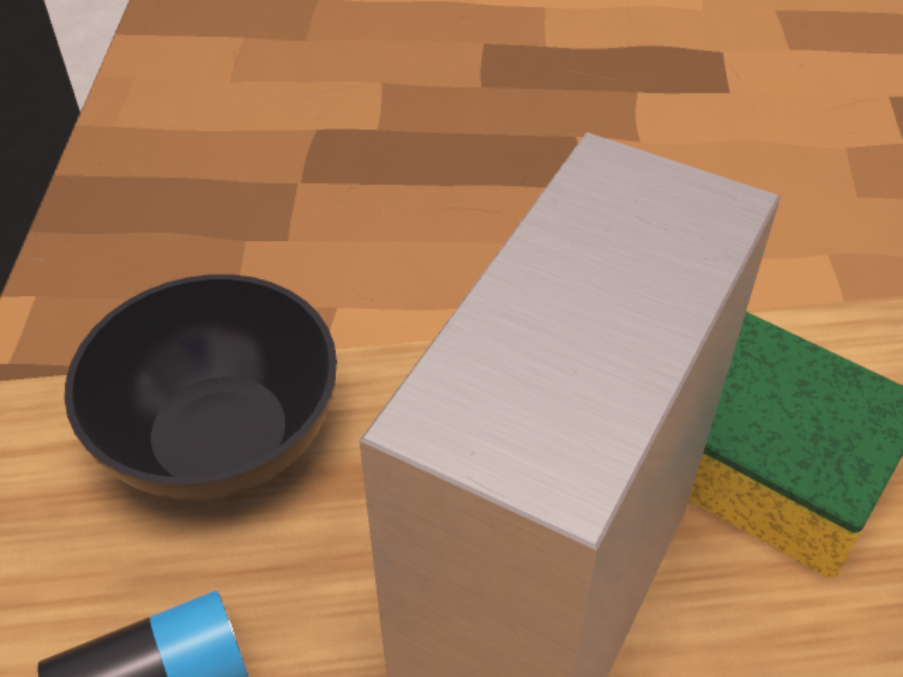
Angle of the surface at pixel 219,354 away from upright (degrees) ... 43
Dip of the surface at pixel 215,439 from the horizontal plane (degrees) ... 0
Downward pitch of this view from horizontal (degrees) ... 49
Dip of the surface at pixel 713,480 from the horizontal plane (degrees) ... 90
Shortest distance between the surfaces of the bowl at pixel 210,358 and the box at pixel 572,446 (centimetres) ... 7.2
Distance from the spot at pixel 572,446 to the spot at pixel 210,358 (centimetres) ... 25.4
